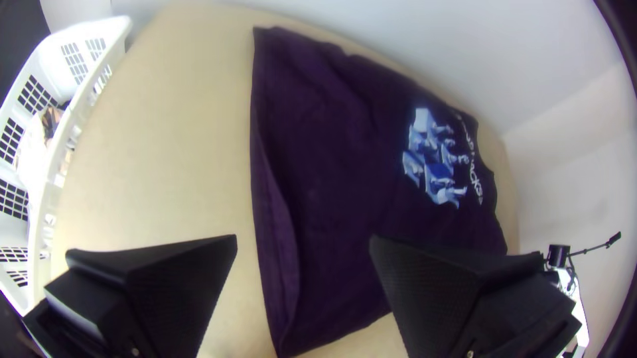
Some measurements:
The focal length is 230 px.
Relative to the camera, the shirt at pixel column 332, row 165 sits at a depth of 32 centimeters.
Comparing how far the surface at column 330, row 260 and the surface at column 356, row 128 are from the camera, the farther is the surface at column 356, row 128.
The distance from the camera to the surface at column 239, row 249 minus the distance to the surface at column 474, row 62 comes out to -30 centimeters.
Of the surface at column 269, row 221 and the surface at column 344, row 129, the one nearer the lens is the surface at column 269, row 221.
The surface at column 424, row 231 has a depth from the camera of 35 centimeters.
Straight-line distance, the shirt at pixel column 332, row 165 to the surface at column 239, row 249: 17 centimeters.
